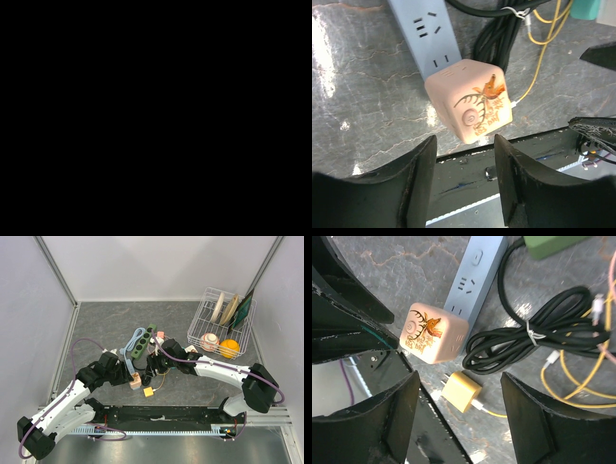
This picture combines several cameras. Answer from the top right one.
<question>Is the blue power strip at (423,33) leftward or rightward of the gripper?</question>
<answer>left</answer>
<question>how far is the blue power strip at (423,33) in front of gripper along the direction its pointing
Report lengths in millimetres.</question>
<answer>83 mm</answer>
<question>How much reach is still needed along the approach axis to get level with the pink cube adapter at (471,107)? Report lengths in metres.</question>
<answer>0.020 m</answer>
